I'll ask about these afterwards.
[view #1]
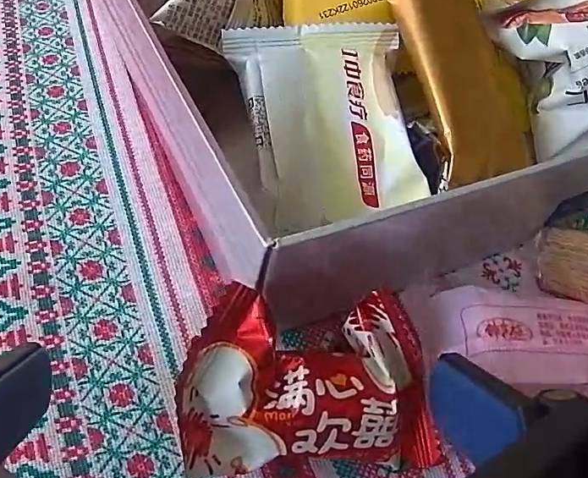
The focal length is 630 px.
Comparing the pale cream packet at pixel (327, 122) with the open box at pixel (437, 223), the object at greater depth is the pale cream packet.
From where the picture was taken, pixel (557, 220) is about 21.3 cm away.
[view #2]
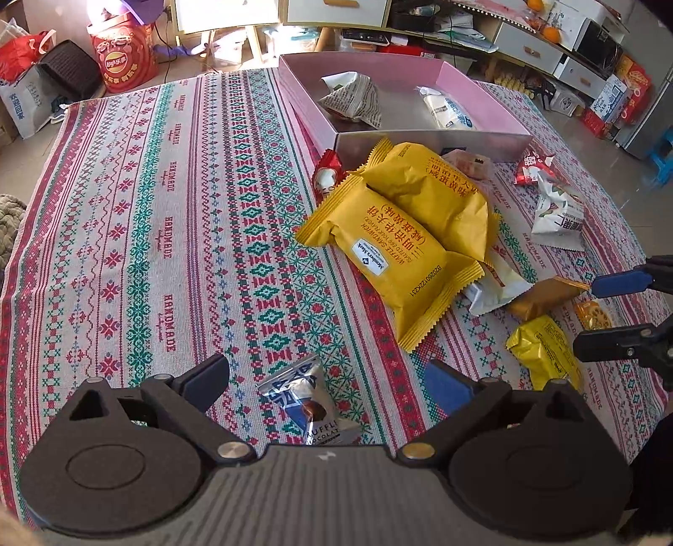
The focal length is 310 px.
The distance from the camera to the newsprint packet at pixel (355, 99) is 27.4 cm.
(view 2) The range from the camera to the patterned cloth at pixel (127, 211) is 22.7 cm.
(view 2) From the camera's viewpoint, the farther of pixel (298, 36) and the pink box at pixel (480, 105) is pixel (298, 36).
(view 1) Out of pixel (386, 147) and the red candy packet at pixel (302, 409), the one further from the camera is pixel (386, 147).
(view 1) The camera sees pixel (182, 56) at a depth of 21.9 cm.
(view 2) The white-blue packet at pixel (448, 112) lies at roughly 31.1 cm from the camera.
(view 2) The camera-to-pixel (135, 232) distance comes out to 21.6 cm.
